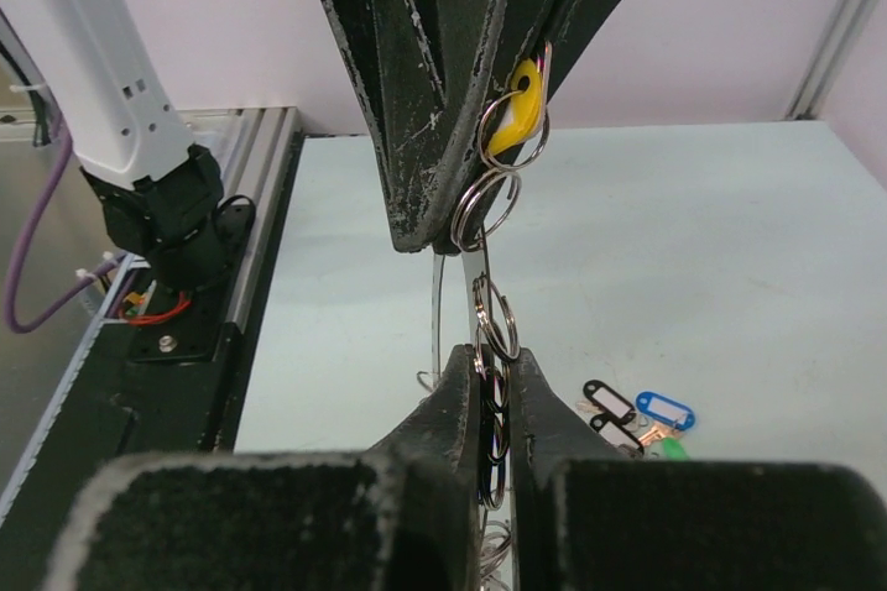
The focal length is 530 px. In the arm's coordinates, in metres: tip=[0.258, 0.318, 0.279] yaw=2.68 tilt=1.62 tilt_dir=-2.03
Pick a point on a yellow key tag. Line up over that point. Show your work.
Yellow key tag: at (520, 124)
Going straight down, the gripper lands at: (498, 357)
Error right in the image: about 0.003 m
Error up in the image: about 0.017 m
Image right, in the arm's axes = (cos(yaw), sin(yaw)) = (cos(2.68), sin(2.68)) = (-0.895, 0.445)
Image up, in the arm's axes = (-sin(yaw), cos(yaw)) = (-0.445, -0.895)
Move = error right * image right + error up * image up = 0.003 * (-0.895, 0.445) + 0.017 * (-0.445, -0.895) = (-0.010, -0.014) m
Goal = tip + move = (0.258, 0.318) + (-0.010, -0.014) = (0.248, 0.304) m
Length of the move = sqrt((-0.010)^2 + (-0.014)^2) = 0.017 m
Lined up before the move (within 0.02 m)? 0.017 < 0.02, so yes
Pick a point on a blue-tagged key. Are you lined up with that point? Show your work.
Blue-tagged key: at (658, 406)
Going straight down, the gripper lands at: (498, 357)
Error right in the image: about 0.141 m
Error up in the image: about 0.141 m, after correcting for the viewing angle (in raw pixels, the point is below the landing spot)
Image right, in the arm's axes = (cos(yaw), sin(yaw)) = (cos(2.68), sin(2.68)) = (-0.895, 0.445)
Image up, in the arm's axes = (-sin(yaw), cos(yaw)) = (-0.445, -0.895)
Move = error right * image right + error up * image up = 0.141 * (-0.895, 0.445) + 0.141 * (-0.445, -0.895) = (-0.189, -0.063) m
Goal = tip + move = (0.258, 0.318) + (-0.189, -0.063) = (0.069, 0.255) m
Length of the move = sqrt((-0.189)^2 + (-0.063)^2) = 0.199 m
Lined up (within 0.02 m)? 0.199 >= 0.02, so no
